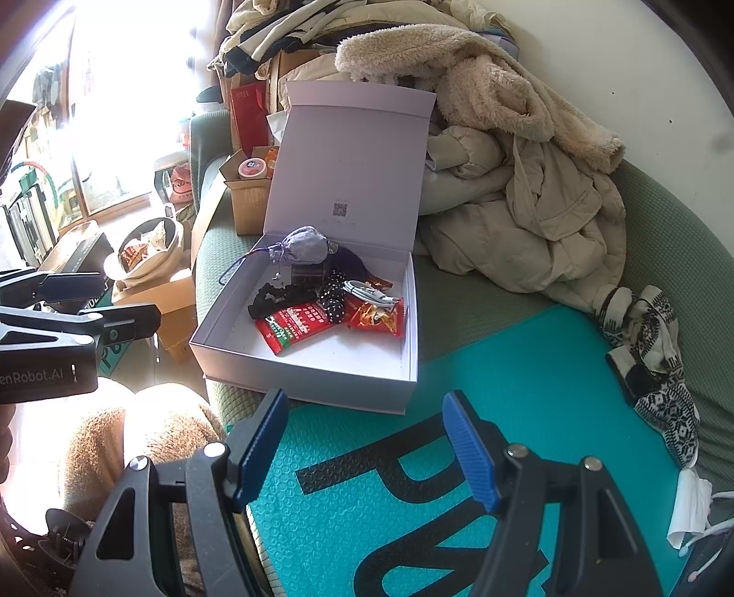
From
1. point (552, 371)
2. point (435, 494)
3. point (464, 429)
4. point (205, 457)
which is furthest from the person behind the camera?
point (552, 371)

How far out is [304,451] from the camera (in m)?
0.24

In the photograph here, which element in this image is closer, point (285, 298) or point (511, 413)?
point (511, 413)

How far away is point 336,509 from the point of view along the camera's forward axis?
205mm

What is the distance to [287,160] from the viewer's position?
14.96 inches

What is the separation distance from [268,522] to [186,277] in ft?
1.92

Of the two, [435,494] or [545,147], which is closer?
[435,494]

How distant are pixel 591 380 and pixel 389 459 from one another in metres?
0.35

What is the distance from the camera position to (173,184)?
993 millimetres

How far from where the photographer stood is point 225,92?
28.13 inches

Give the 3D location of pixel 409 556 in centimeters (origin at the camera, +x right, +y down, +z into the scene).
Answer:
(4.0, 20.9, 17.7)

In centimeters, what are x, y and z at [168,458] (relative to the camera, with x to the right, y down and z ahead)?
(-18.4, 13.3, 19.3)

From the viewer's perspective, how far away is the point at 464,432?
0.09 metres

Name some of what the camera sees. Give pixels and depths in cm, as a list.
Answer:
- teal mat (504,390): 31.0 cm
- red snack bag (378,317): 33.0 cm
- lilac drawstring pouch (305,248): 36.1 cm
- pale lilac box (293,367): 24.4 cm

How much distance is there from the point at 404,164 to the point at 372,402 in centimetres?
33.7

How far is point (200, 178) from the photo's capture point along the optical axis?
830 mm

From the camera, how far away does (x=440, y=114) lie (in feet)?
1.36

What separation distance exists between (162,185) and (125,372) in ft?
2.94
